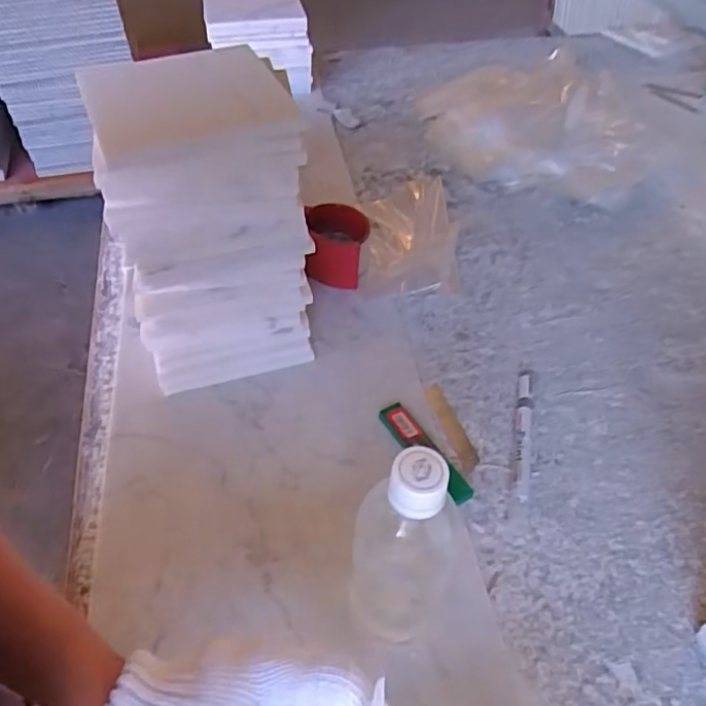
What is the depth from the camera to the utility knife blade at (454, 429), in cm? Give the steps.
Edge pixels: (429, 384), (473, 469)
Actual size across the line of sight ≈ 9.2 cm
Size in pixels = √((473 − 429)² + (469 − 384)²) = 96 px
Focal length ≈ 630 px
Depth = focal length × actual size / size in pixels = 630 × 9.2 / 96 = 60.4 cm
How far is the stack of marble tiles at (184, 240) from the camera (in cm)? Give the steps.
Edge pixels: (181, 55), (235, 380)
Actual size across the line of sight ≈ 30.0 cm
Size in pixels = √((235 − 181)² + (380 − 55)²) = 329 px
Depth = focal length × actual size / size in pixels = 630 × 30.0 / 329 = 57.4 cm
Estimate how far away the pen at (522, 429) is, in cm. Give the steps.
Edge pixels: (525, 370), (520, 501)
Actual size across the line of sight ≈ 12.5 cm
Size in pixels = √((525 − 520)² + (501 − 370)²) = 131 px
Depth = focal length × actual size / size in pixels = 630 × 12.5 / 131 = 60.1 cm
